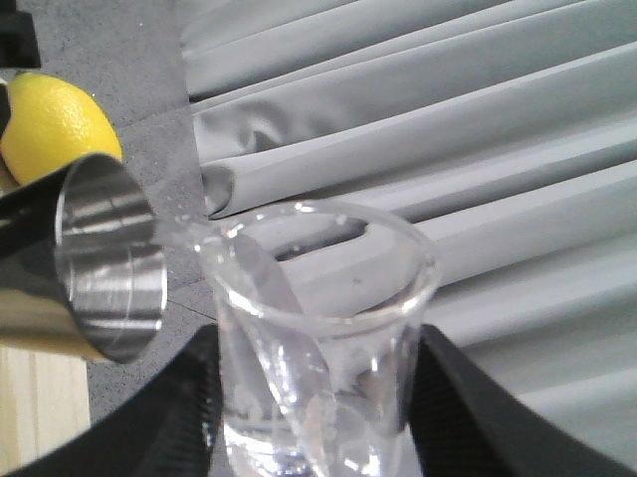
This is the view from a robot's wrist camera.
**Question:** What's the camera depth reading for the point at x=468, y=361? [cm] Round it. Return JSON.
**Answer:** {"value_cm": 10}

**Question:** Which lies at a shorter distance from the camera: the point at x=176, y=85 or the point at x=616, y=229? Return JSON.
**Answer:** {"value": "point at x=616, y=229"}

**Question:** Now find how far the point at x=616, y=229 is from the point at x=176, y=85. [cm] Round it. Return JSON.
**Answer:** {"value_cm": 64}

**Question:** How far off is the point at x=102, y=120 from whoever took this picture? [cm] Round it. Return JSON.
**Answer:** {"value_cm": 31}

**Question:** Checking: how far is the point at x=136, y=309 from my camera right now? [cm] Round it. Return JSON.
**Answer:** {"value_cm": 13}

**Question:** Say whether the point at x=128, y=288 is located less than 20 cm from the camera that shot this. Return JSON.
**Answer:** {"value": true}

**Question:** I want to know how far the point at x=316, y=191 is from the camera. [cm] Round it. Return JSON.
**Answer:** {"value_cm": 71}

